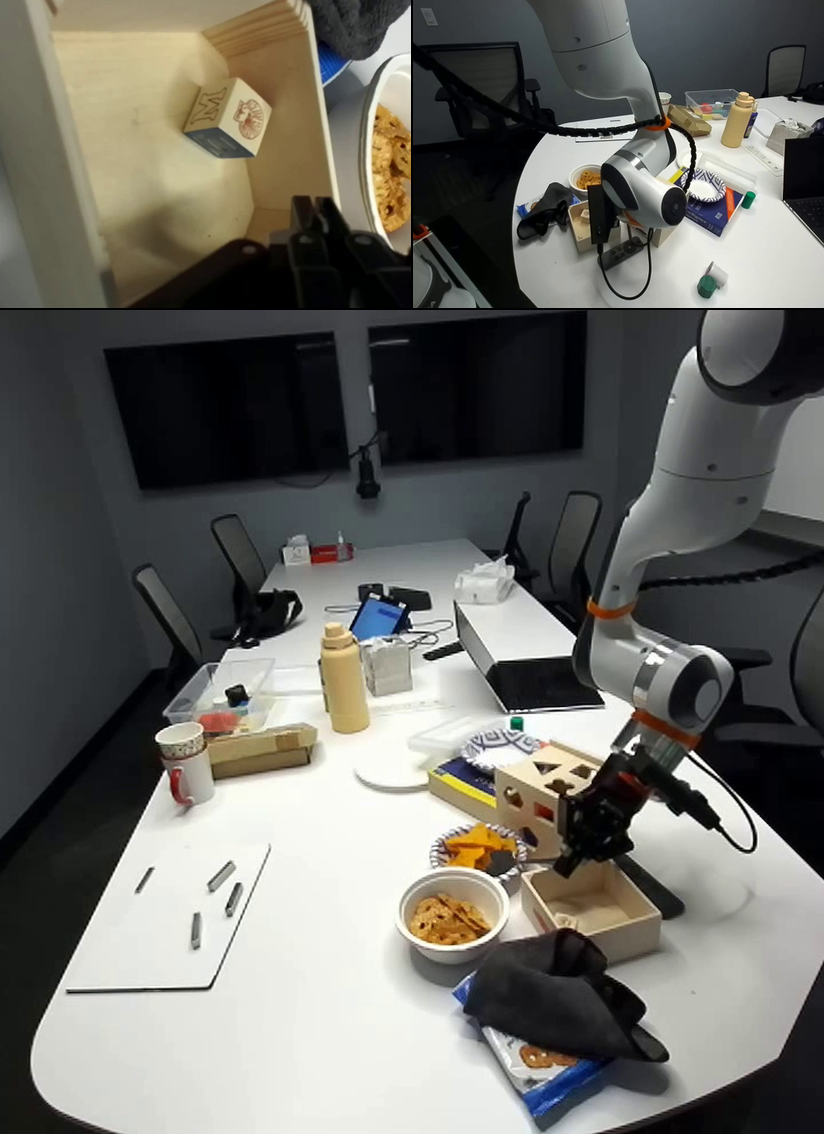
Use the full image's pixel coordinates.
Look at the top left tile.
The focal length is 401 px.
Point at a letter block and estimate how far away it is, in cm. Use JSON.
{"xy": [225, 119], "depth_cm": 19.3}
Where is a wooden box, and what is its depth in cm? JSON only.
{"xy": [70, 160], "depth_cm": 11.3}
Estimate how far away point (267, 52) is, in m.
0.211
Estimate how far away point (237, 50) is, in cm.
22.2
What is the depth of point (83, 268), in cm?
12.5
